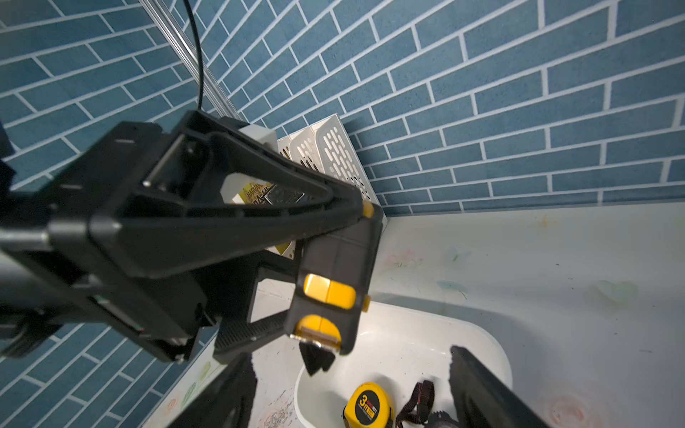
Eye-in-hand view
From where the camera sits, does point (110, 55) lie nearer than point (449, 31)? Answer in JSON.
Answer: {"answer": false}
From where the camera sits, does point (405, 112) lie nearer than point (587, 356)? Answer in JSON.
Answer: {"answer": false}
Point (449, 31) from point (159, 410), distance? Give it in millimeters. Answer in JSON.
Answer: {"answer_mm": 879}
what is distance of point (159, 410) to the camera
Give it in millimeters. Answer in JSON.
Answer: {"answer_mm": 517}
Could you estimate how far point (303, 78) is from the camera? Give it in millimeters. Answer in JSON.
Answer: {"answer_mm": 553}
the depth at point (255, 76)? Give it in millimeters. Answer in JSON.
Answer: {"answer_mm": 622}
